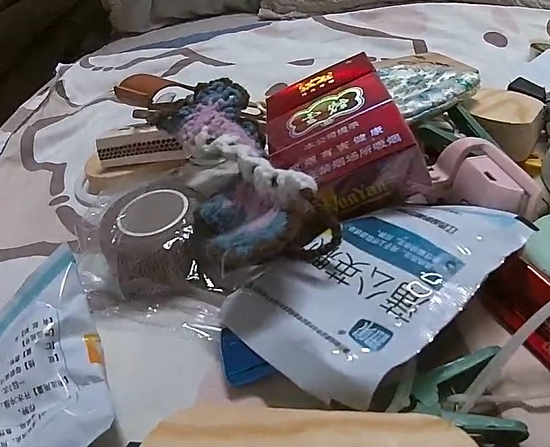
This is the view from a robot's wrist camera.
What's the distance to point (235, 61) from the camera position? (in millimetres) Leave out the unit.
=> 384
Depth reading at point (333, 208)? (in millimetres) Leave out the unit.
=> 144
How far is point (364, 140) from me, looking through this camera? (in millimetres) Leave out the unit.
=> 149
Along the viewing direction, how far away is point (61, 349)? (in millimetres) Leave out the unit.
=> 119
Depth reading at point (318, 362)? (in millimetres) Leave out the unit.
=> 99
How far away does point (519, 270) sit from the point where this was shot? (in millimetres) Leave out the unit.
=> 127
